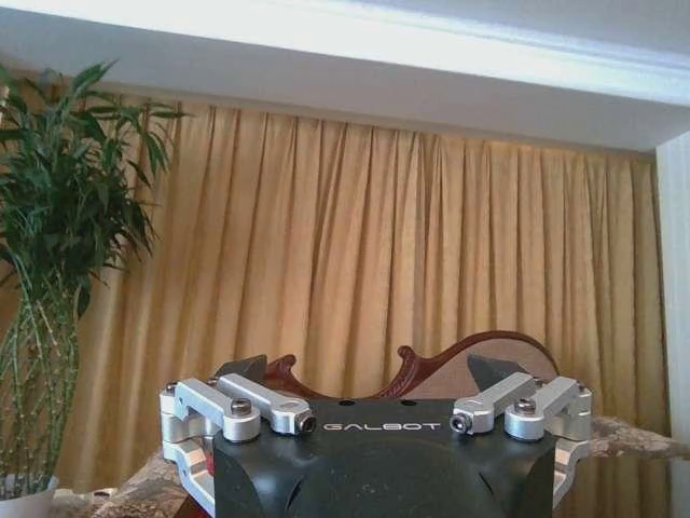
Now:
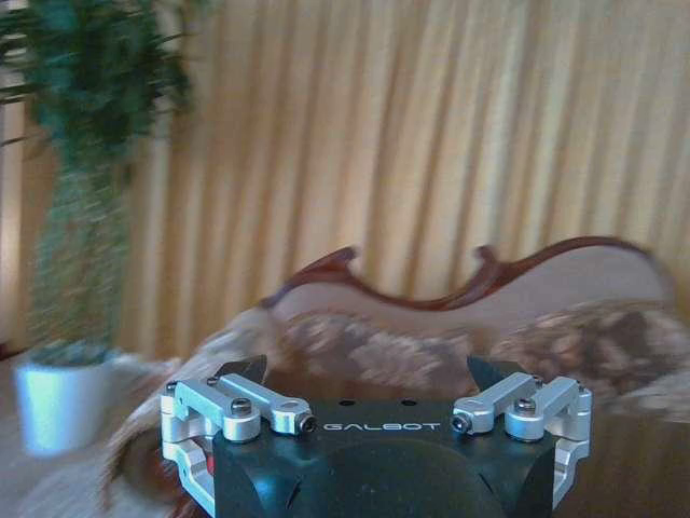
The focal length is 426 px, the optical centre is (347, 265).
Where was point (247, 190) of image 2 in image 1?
[194, 310]
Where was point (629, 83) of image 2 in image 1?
[505, 209]
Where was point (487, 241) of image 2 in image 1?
[411, 341]
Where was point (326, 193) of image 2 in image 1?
[267, 309]
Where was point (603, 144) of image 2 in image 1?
[495, 255]
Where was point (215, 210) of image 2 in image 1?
[163, 330]
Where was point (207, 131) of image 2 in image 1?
[158, 259]
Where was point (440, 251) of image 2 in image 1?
[372, 354]
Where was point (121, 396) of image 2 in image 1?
out of view
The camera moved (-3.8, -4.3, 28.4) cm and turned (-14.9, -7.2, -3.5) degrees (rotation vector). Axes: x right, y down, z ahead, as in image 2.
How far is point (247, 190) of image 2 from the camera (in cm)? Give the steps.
In image 1: (194, 310)
Lens distortion: small
With the camera's turn undone = (194, 310) rotated by (14.9, 7.2, 3.5) degrees = (252, 191)
Parallax in x = 252 - 247 = 5 px, too small to triangulate
Depth ~ 224.0 cm
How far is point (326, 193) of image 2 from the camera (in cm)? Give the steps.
In image 1: (267, 309)
Lens distortion: small
With the camera's turn undone = (267, 309) rotated by (14.9, 7.2, 3.5) degrees = (322, 194)
Parallax in x = 322 - 326 = -4 px, too small to triangulate
Depth ~ 225.4 cm
